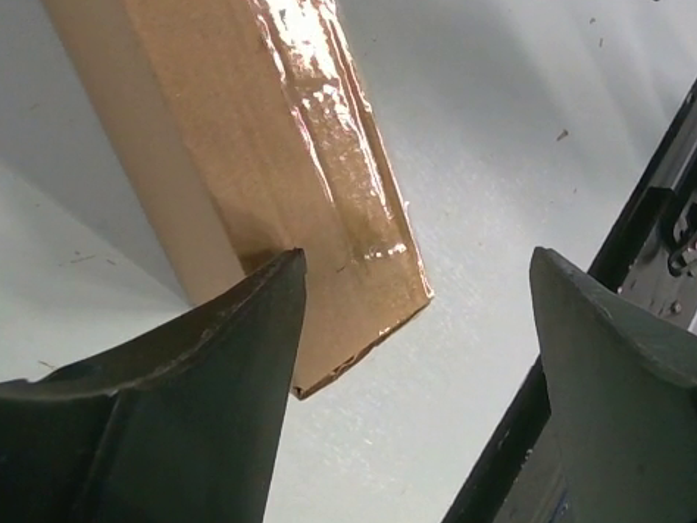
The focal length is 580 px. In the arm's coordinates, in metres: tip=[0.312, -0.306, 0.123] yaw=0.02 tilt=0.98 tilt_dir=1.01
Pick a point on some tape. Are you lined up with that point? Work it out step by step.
Tape: pixel (313, 75)
Spot straight below the gripper: (370, 238)
Gap right in the picture ≈ -0.017 m
Gap up in the picture ≈ 0.045 m
Picture right, in the arm's axes = (cos(yaw), sin(yaw)) = (cos(0.02), sin(0.02)) = (1.000, 0.020)
Picture up, in the arm's axes = (-sin(yaw), cos(yaw)) = (-0.020, 1.000)
Move = gap right × picture right + gap up × picture up = -0.017 × (1.000, 0.020) + 0.045 × (-0.020, 1.000) = (-0.018, 0.045) m
New position = tip + move = (0.312, -0.306) + (-0.018, 0.045) = (0.294, -0.261) m
Distance to move = √((-0.018)² + 0.045²) = 0.048 m
Lined up (within 0.02 m)? 0.048 ≥ 0.02, so no
